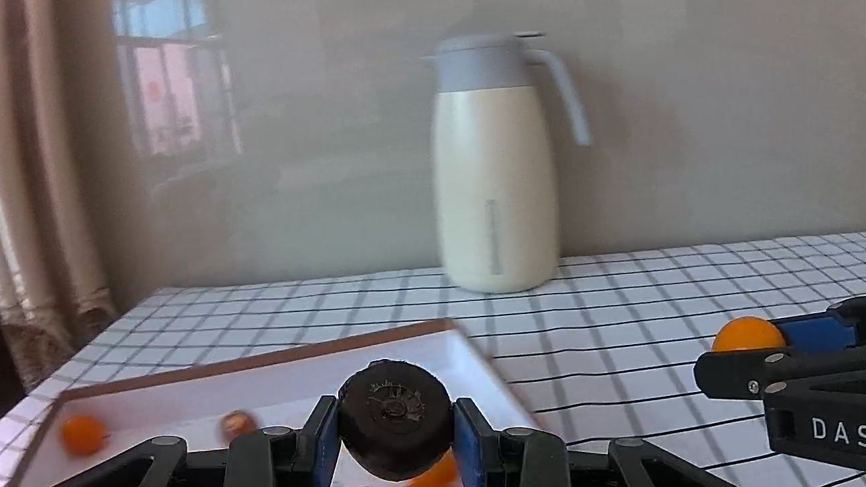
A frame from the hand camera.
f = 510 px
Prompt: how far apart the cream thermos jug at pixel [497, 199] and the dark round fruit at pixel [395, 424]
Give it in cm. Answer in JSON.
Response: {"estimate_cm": 38.9}

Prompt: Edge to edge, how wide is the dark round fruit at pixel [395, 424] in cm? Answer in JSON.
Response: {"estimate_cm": 3.3}

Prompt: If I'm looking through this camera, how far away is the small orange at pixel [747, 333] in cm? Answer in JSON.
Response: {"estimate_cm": 16.6}

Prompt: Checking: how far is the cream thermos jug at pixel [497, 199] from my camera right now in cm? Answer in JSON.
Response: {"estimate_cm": 49.2}

